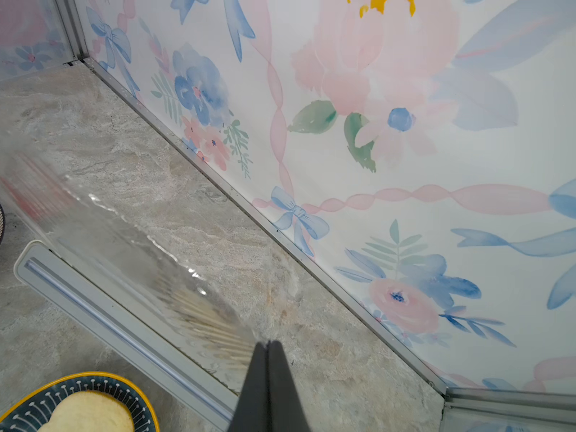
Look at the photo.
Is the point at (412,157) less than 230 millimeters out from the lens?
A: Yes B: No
B: No
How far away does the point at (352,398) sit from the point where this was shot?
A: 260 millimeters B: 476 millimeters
B: 476 millimeters
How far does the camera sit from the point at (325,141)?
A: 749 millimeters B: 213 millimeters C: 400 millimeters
C: 400 millimeters
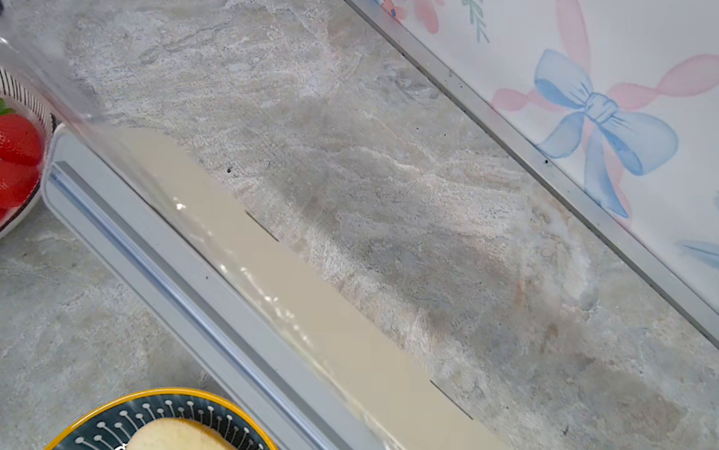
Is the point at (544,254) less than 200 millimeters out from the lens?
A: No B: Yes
A: No
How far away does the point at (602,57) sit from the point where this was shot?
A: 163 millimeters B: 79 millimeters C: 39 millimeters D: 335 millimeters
D: 335 millimeters
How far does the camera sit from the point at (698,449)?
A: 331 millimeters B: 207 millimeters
A: 331 millimeters
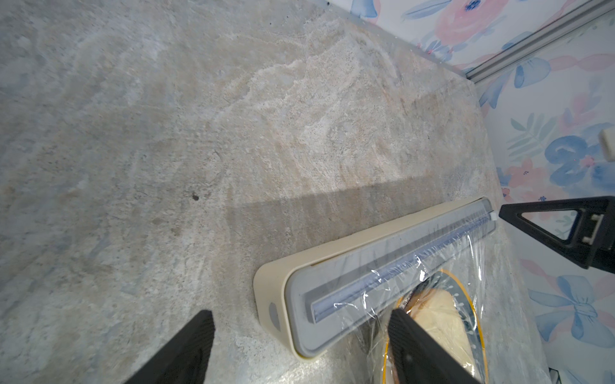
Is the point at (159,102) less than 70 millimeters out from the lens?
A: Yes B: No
B: No
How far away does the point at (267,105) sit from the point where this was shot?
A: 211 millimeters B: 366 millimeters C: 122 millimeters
A: 211 millimeters
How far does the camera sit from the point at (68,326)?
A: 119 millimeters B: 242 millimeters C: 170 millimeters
A: 119 millimeters
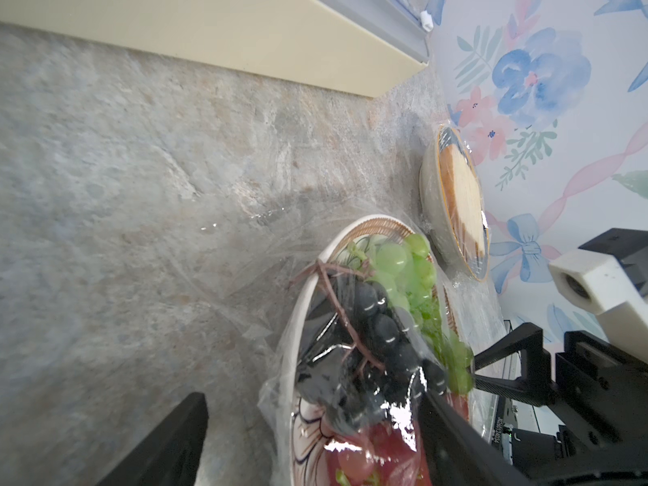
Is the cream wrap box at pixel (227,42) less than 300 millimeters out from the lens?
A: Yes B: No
A: Yes
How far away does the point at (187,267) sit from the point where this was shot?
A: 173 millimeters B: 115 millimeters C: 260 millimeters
B: 115 millimeters
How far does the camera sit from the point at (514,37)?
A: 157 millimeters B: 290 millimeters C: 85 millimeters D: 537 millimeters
D: 537 millimeters
